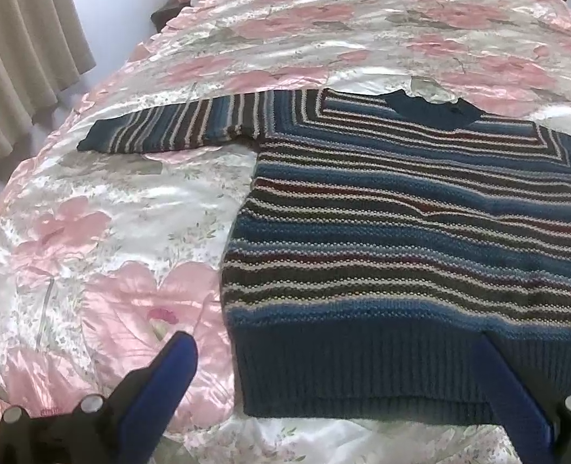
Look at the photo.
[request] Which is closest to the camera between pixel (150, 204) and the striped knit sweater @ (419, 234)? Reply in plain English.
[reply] Going with the striped knit sweater @ (419, 234).
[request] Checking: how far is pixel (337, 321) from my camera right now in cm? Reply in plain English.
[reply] Pixel (337, 321) sits about 30.1 cm away.
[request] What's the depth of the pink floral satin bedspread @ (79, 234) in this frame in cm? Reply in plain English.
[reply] I'd estimate 39.9 cm.
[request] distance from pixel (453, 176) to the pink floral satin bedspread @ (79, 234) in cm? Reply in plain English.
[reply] roughly 53.3 cm
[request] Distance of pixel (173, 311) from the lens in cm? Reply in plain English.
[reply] It's 32.5 cm away.
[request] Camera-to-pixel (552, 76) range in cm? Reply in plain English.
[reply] Somewhere near 59.5 cm.
